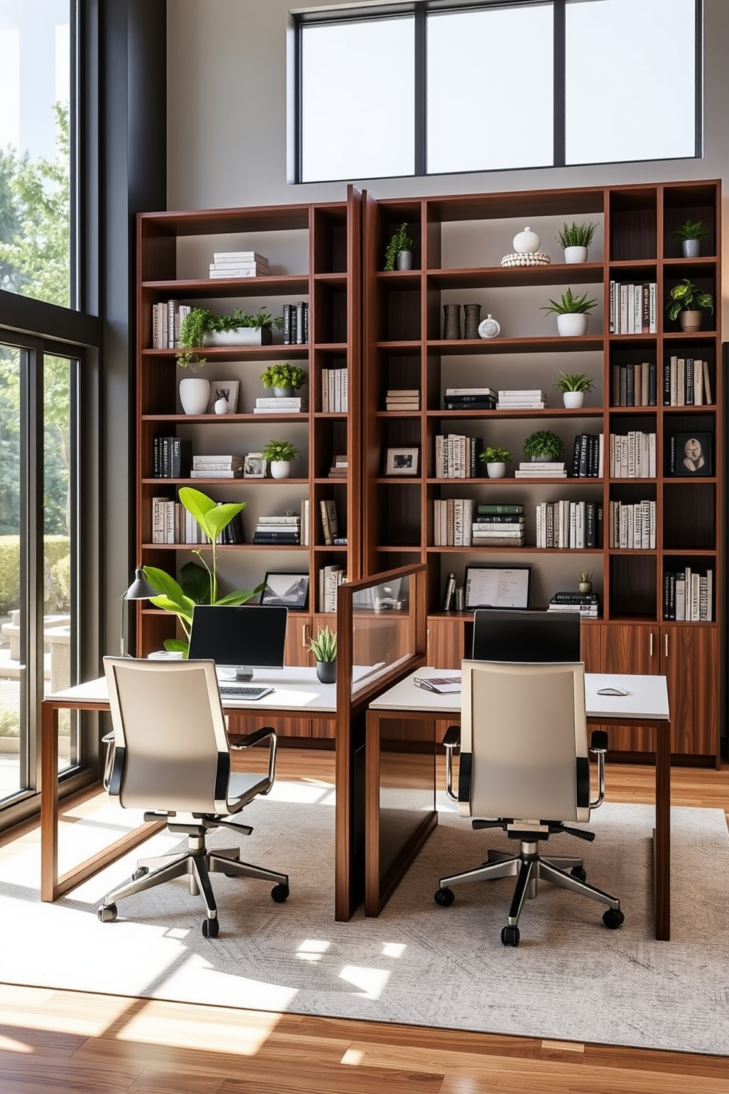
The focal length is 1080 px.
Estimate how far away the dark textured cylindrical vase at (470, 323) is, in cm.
596.1
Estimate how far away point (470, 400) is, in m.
5.95
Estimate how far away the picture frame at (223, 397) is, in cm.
638.3
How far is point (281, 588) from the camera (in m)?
6.29
